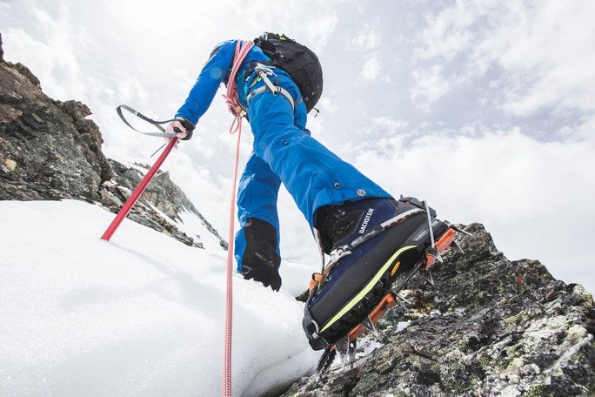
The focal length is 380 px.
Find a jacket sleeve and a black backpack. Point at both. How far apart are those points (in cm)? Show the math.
Jacket sleeve: at (208, 82), depth ≈ 171.3 cm
Black backpack: at (295, 64), depth ≈ 174.6 cm
Offset in the image plane ≈ 40.5 cm
Depth offset = 174.6 − 171.3 = 3.3 cm
Distance = √(offset in the image plane² + depth offset²) = √(40.5² + 3.3²) = 40.6 cm
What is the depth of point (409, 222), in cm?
102.7
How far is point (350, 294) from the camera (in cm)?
97.0
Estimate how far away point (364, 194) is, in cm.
109.4
